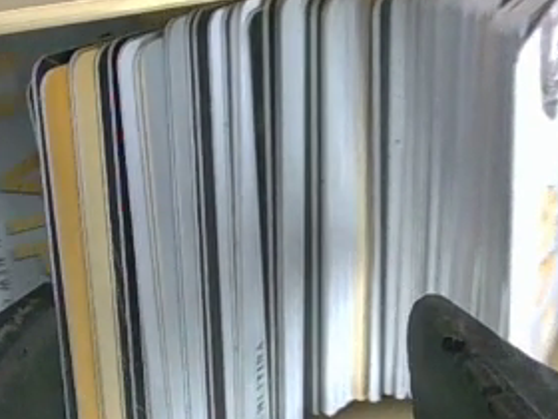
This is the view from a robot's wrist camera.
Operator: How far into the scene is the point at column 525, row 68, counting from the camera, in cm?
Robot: Maybe 13.9 centimeters.
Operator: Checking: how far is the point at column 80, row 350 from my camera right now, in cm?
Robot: Looks like 13.6 centimeters.
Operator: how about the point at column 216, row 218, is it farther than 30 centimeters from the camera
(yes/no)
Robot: No.
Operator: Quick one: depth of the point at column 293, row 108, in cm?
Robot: Maybe 14.3 centimeters.
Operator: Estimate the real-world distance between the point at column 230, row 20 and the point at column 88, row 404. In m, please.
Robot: Estimated: 0.065 meters.
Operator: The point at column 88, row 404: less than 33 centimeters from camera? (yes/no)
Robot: Yes.
